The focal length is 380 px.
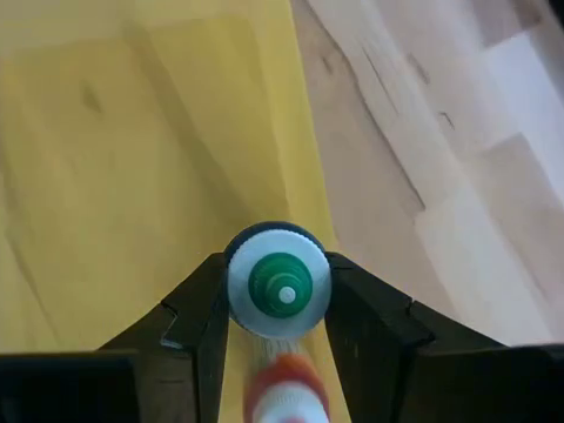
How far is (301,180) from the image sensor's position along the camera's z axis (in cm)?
23.2

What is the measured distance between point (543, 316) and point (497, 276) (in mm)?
36

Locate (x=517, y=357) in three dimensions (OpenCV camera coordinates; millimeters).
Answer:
(27, 17, 46)

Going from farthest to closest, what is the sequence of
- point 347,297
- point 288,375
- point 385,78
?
point 385,78 > point 288,375 > point 347,297

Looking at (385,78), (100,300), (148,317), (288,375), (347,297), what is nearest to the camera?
(148,317)

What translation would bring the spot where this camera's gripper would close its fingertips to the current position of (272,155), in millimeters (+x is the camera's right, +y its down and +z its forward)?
(-6, -51, 121)

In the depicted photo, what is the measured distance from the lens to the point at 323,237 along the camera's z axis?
23.2cm

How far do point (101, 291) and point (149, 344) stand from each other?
185 millimetres

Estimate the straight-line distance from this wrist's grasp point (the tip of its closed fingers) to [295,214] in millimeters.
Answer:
122

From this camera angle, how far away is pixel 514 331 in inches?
9.51

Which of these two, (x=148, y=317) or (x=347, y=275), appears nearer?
(x=148, y=317)

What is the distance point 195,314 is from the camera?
69 mm

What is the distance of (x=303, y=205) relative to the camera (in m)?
0.232

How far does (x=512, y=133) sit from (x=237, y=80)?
0.171 metres

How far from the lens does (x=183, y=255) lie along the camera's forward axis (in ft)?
0.735

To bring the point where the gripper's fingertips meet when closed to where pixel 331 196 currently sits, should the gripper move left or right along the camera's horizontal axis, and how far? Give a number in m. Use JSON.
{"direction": "right", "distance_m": 0.029}

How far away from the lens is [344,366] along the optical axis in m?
0.096

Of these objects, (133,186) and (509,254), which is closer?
(133,186)

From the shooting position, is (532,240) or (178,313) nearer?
(178,313)

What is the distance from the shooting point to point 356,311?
0.282 feet

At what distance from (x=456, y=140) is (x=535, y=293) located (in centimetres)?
10.4

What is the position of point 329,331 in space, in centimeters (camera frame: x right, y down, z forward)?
(1.3, 3.3, 10.5)

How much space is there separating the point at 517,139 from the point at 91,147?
0.854 feet

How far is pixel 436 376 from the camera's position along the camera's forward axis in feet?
0.197

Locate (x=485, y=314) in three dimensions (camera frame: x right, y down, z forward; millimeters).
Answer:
(122, 62, 240)

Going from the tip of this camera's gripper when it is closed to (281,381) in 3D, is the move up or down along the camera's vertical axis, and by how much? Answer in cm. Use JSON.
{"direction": "down", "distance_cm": 4.7}

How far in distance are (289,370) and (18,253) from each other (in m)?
0.177
